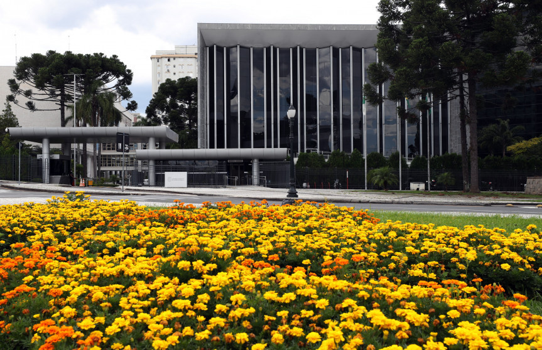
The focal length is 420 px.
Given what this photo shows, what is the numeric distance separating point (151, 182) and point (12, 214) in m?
29.1

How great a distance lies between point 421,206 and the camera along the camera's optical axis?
1856 centimetres

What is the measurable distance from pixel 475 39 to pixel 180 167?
80.0 feet

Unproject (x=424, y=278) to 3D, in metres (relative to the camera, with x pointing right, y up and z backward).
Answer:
(1.66, -1.12, -4.55)

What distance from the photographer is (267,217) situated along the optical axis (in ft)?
25.2

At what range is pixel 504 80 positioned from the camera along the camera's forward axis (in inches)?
902

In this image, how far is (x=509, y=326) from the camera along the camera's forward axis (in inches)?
112

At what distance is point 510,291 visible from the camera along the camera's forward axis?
4.65 meters

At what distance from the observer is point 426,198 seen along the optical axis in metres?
22.8

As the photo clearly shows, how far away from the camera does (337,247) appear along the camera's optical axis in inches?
212

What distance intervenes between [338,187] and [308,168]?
3379 millimetres

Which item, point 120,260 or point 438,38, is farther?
point 438,38

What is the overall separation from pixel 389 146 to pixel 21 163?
37251 mm

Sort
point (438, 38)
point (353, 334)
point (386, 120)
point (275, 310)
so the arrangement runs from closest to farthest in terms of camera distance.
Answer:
point (353, 334) → point (275, 310) → point (438, 38) → point (386, 120)

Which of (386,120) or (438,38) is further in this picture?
(386,120)

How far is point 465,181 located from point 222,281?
27081mm

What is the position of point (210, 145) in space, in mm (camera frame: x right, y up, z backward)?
(-6878, 3403, -48031)

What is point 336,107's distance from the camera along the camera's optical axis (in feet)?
161

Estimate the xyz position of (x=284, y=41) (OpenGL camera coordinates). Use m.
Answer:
(1.58, 15.26, -48.16)

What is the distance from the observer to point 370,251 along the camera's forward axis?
17.2 feet

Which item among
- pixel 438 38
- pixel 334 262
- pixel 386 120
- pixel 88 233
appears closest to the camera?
pixel 334 262

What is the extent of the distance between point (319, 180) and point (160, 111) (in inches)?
1302

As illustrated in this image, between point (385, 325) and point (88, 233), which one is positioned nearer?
point (385, 325)
